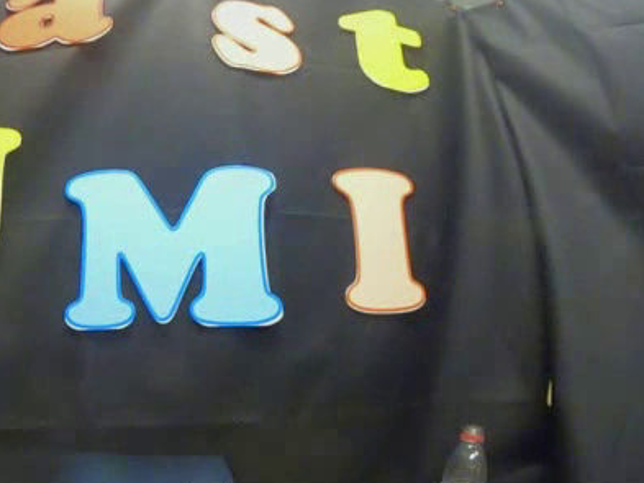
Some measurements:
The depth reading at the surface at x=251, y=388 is 824mm.
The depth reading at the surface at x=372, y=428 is 889mm.
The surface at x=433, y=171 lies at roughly 1057mm from the camera.
